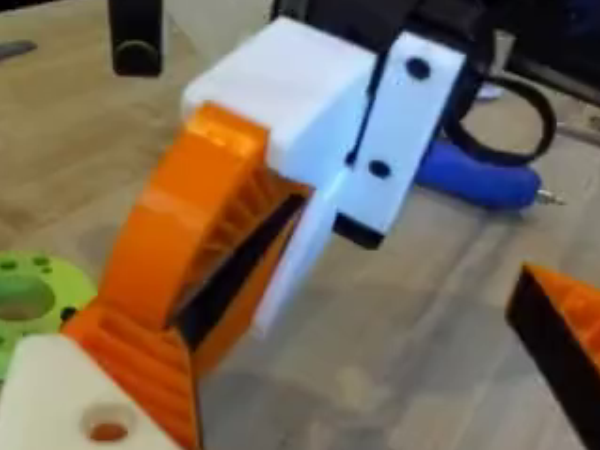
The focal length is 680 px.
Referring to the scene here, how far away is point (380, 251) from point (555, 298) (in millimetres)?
360

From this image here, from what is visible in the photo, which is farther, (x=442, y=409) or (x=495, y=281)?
(x=495, y=281)

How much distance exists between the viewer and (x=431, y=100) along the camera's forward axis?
204 mm

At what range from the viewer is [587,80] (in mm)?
1666

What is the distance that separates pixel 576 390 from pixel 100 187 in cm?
40.3

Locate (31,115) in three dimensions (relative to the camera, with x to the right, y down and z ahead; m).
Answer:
(-0.225, -0.092, 0.551)

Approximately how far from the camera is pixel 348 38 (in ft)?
0.669

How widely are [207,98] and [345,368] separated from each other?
0.893ft

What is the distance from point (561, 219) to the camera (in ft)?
2.094

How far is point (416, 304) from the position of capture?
479 mm

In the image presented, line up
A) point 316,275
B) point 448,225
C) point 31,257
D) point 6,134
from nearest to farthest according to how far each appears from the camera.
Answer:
point 31,257, point 316,275, point 6,134, point 448,225

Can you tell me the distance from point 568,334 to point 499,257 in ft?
1.361

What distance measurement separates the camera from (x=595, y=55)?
5.392ft

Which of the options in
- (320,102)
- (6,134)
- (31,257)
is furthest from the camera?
(6,134)

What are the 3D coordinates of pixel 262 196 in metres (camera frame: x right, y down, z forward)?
(-0.010, -0.007, 0.171)

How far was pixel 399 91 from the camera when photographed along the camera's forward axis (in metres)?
0.204

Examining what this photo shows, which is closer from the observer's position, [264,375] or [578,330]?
[578,330]

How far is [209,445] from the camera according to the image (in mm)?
335

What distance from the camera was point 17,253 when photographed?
38.3 centimetres

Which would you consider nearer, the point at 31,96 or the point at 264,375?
the point at 264,375

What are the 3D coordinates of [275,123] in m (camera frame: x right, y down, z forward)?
(-0.006, -0.024, 0.164)

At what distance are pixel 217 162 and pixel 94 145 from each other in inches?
16.57

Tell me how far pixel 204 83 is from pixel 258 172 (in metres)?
0.027
